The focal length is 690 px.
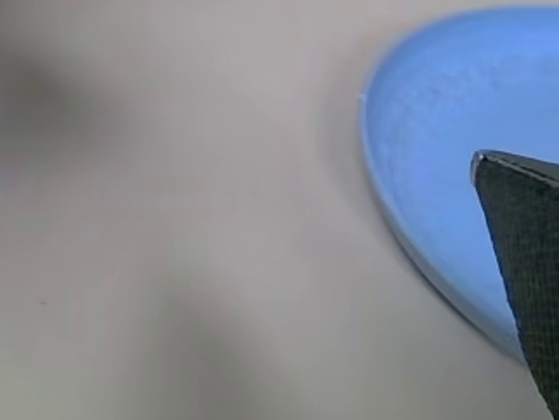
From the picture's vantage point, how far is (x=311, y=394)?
183 millimetres

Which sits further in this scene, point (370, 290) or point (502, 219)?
point (370, 290)

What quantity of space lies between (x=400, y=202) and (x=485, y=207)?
4.79 inches

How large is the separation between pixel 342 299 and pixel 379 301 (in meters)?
0.01

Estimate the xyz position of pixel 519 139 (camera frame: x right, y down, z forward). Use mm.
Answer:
(84, -26, 259)

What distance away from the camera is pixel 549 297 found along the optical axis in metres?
0.09

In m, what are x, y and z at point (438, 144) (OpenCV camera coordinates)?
(0.054, -0.023, 0.250)

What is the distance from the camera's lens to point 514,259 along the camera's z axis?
0.10 metres

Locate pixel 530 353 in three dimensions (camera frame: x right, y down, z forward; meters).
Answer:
(0.031, 0.018, 0.095)

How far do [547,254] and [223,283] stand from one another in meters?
0.12

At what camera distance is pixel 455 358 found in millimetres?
196

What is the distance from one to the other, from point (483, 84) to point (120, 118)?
141 millimetres

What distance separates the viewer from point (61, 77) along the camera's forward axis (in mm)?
257

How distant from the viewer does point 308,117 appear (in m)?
0.26

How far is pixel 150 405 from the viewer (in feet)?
0.57

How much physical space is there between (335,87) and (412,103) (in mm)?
29

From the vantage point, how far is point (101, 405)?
171 millimetres

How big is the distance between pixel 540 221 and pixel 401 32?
0.748 ft

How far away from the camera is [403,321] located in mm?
203

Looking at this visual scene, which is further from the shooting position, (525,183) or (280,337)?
(280,337)

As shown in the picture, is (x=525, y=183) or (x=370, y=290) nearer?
(x=525, y=183)
